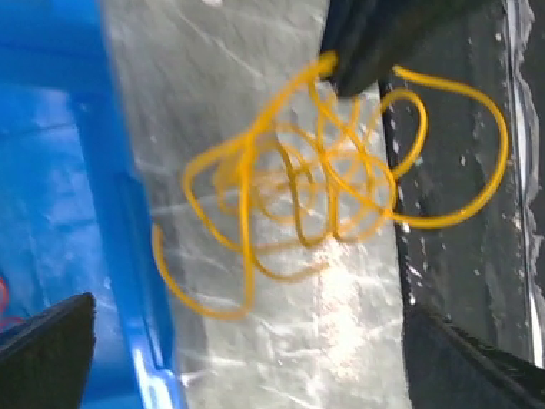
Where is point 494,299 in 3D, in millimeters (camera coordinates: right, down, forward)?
(111, 48, 277)

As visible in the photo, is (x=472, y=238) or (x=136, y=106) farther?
(x=472, y=238)

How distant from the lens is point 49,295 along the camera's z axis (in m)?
0.250

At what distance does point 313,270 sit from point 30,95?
0.147 meters

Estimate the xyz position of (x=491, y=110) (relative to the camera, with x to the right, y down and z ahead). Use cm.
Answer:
(10.5, -4.5, 27.3)

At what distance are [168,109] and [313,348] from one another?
0.132 meters

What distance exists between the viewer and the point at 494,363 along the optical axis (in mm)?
99

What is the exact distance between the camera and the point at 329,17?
0.431 ft

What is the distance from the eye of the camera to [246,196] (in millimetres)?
262

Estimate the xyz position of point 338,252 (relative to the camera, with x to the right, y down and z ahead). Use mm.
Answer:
(32, 23, 269)

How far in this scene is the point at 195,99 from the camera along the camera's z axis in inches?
10.15

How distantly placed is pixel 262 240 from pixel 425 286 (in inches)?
3.31

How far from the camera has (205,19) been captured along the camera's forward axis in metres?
0.257

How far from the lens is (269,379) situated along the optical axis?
0.875 feet

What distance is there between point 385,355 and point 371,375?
0.012m

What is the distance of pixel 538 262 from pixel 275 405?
0.149 m

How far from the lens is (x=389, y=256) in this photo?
272 mm

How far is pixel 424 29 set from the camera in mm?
129

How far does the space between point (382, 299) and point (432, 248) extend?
0.035 metres

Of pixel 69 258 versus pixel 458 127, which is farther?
pixel 458 127

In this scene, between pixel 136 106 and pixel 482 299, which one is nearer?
pixel 136 106
